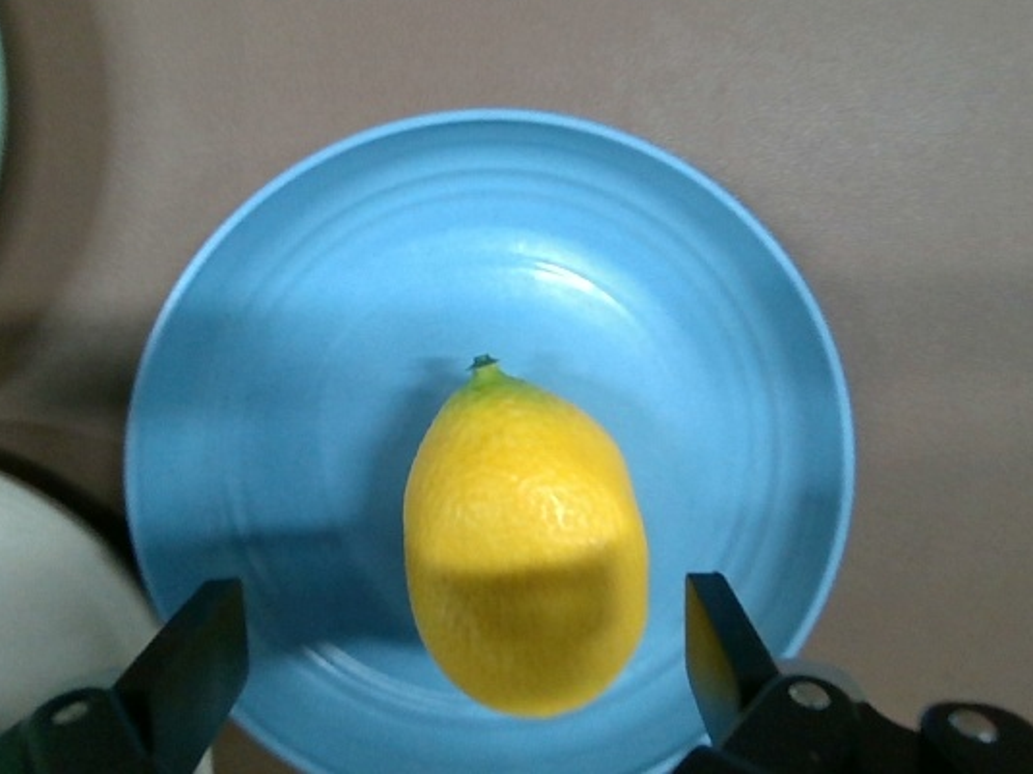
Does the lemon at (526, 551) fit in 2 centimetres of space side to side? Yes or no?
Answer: no
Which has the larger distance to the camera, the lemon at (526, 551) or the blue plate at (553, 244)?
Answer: In terms of distance to the camera, between the lemon at (526, 551) and the blue plate at (553, 244) the larger belongs to the blue plate.
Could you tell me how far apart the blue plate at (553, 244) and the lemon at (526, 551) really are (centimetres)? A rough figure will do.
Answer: Measured point to point, the blue plate at (553, 244) and the lemon at (526, 551) are 9 centimetres apart.
